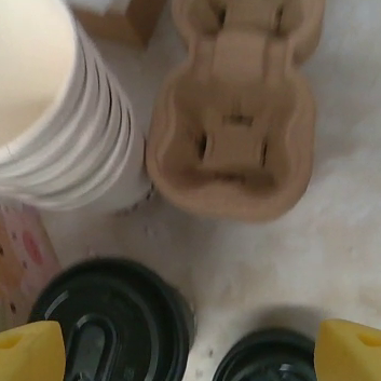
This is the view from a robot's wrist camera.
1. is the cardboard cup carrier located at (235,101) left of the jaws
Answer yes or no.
No.
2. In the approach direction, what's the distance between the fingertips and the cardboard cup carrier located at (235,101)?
Approximately 22.4 centimetres.
